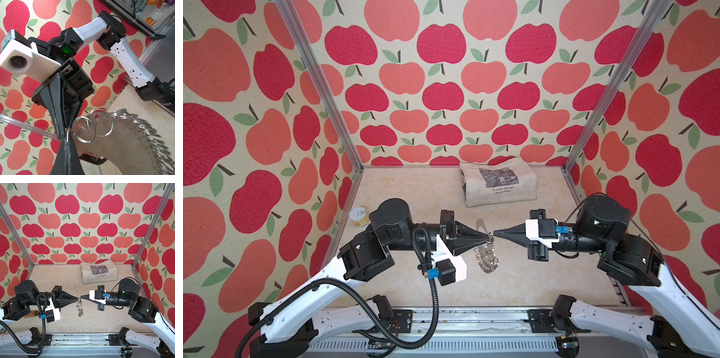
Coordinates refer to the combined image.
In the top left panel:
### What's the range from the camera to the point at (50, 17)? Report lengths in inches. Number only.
21

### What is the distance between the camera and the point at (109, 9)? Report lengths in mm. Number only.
594

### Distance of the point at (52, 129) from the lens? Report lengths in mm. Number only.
873

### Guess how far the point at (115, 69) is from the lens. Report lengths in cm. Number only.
75

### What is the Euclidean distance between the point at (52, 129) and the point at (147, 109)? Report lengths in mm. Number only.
741

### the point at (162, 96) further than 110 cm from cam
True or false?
false

